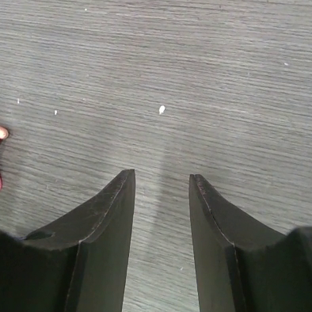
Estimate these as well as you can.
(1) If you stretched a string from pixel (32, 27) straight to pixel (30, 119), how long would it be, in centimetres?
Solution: 7.2 centimetres
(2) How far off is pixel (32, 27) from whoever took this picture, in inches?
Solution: 9.3 inches
